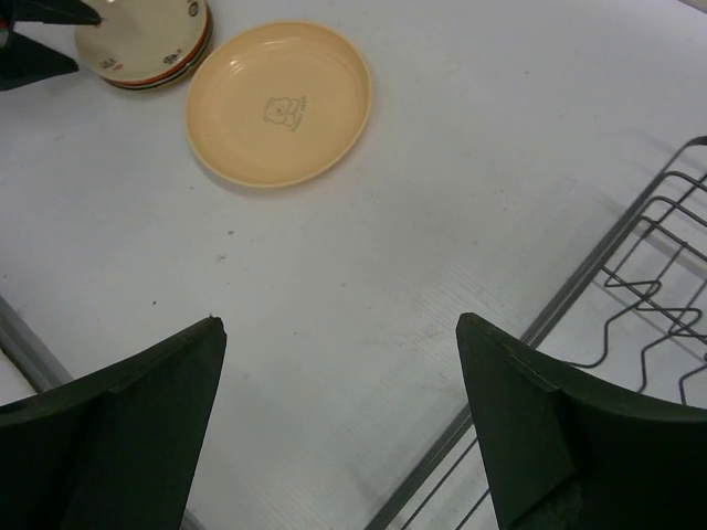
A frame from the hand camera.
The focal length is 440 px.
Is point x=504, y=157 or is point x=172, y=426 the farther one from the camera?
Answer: point x=504, y=157
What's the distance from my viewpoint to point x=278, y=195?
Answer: It's about 44.5 cm away.
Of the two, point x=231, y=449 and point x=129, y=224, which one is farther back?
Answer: Point x=129, y=224 is the farther one.
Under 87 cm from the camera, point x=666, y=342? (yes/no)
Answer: yes
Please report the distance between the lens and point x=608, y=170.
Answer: It's about 41.1 cm away.
